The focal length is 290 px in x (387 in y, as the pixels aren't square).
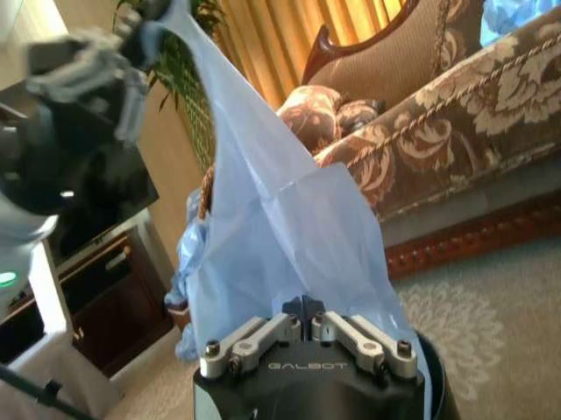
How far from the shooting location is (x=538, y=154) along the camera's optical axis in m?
0.652

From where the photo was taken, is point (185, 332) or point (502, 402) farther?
point (185, 332)

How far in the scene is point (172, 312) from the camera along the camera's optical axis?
5.540 ft

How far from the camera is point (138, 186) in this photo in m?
2.325

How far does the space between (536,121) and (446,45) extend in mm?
682

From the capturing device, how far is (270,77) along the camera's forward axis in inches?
103.12

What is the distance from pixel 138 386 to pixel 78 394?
279mm

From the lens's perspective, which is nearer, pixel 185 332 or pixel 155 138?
pixel 185 332

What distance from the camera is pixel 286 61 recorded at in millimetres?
2539

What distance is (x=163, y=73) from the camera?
2.057m

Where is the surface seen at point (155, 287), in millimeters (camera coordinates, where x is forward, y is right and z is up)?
(2335, -1054, -448)

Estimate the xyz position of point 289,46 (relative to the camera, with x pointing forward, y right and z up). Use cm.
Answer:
(247.5, 5.4, 110.2)

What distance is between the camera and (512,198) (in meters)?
0.769

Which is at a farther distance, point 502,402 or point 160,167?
point 160,167

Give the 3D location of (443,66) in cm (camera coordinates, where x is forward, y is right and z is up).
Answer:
(122.4, 69.1, 48.2)

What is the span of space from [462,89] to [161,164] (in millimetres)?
2523

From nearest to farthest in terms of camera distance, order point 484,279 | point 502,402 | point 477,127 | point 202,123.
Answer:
point 502,402, point 477,127, point 484,279, point 202,123

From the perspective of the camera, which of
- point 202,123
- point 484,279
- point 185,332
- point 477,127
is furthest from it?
point 202,123

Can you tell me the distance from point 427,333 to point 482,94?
0.504 metres

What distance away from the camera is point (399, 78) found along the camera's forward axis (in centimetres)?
149.1

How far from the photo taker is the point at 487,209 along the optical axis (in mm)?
801

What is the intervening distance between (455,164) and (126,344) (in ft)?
7.450

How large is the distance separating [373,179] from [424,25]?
98.1 centimetres
